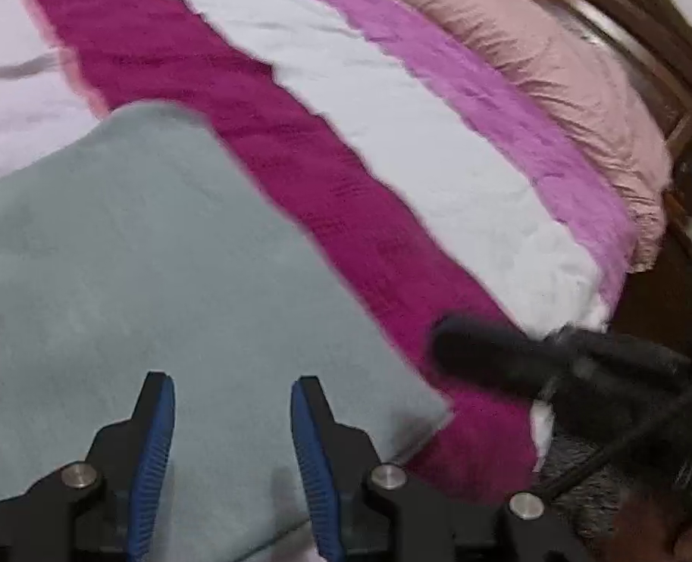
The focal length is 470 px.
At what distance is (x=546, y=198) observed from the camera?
54.5 centimetres

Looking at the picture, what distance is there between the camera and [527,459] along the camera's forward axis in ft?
0.841

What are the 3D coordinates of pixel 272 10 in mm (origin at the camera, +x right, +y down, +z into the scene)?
(-79, -358, 536)

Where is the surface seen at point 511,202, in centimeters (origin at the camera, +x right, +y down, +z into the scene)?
(17.7, -7.9, 46.5)

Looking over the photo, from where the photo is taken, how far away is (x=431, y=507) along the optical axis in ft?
0.257

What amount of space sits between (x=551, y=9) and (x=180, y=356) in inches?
61.67

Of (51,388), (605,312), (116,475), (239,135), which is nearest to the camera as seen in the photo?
(116,475)

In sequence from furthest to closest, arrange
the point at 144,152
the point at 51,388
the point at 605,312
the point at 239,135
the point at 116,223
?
the point at 605,312
the point at 239,135
the point at 144,152
the point at 116,223
the point at 51,388

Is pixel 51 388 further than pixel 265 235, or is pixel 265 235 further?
pixel 265 235

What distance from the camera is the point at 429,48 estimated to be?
784 millimetres

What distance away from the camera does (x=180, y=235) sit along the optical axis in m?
0.200

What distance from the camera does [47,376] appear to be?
0.135m

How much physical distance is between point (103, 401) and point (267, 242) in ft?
0.363

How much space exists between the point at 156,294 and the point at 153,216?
4.3 cm

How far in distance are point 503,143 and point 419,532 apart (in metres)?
0.607

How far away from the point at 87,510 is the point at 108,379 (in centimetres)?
9.1

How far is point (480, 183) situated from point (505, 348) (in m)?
0.342

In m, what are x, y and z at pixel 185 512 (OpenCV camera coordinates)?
(-0.048, 0.075, 0.130)

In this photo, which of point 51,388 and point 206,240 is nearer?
point 51,388

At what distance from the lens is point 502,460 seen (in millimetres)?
235

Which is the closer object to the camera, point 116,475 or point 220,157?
point 116,475

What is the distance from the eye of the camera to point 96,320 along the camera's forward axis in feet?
0.514

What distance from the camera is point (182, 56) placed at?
1.121 ft
